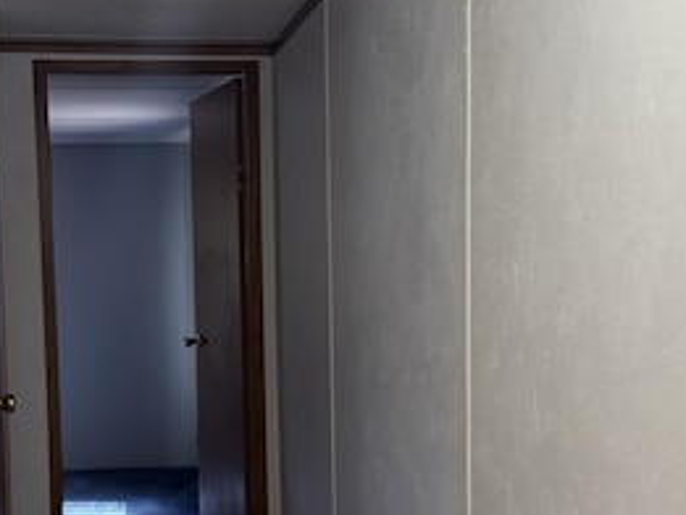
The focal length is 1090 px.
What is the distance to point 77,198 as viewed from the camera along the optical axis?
22.2ft

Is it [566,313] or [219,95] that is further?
[219,95]

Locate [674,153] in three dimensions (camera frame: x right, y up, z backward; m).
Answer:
(0.37, 0.12, -1.31)

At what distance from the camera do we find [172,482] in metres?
6.64

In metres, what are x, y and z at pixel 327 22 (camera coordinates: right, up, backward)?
(-0.05, 0.66, -3.15)

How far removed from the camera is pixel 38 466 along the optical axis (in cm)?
386

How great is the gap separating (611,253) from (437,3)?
85 centimetres

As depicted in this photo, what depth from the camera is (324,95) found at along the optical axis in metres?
3.19

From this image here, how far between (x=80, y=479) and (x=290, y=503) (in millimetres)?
3236

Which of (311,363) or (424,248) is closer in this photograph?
(424,248)

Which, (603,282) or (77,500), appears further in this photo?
(77,500)

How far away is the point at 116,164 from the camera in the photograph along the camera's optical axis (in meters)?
6.84

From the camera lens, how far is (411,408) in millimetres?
2329

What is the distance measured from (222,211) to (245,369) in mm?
656

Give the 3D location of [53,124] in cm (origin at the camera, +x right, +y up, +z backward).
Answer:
(-159, 73, -591)

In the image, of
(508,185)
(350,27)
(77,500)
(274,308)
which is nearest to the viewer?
(508,185)

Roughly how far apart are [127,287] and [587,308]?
5.61 metres

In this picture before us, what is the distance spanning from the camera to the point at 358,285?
2.78 m

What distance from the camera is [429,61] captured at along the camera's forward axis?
2.19 m

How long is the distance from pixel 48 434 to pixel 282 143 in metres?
1.36

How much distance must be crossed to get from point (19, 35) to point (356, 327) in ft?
5.75

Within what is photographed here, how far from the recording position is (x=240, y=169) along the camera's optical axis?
4097 mm

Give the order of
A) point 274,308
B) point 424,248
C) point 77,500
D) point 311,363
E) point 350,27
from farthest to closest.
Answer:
point 77,500 → point 274,308 → point 311,363 → point 350,27 → point 424,248
